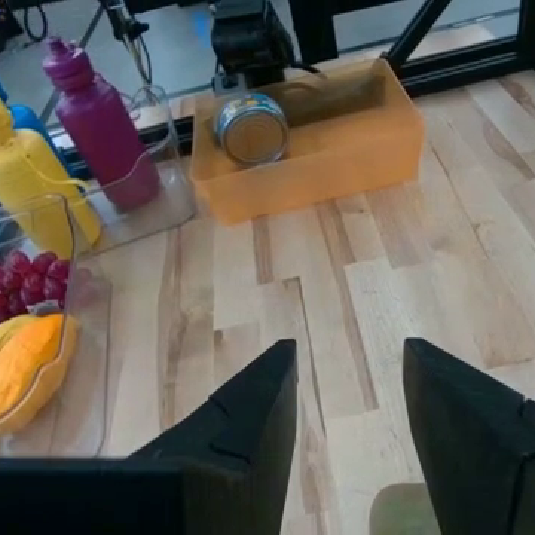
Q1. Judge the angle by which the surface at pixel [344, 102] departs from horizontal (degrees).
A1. 80

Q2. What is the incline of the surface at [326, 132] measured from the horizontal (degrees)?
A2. 1

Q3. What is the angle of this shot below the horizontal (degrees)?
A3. 44

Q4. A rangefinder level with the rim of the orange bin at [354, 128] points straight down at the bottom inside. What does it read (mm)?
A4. 59

